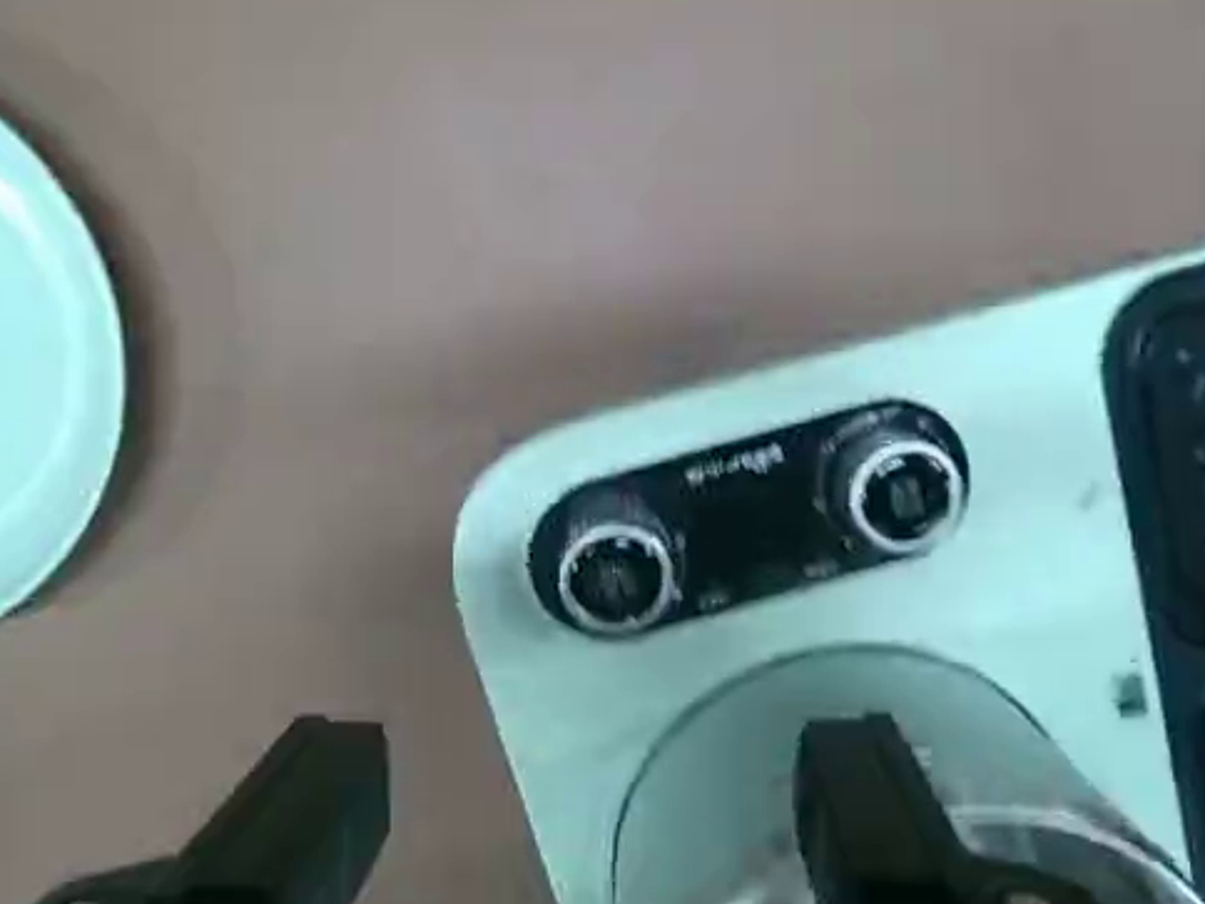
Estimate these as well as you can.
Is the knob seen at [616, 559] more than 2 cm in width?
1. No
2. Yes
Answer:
2
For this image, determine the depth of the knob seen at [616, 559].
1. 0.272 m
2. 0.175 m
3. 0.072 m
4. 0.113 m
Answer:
1
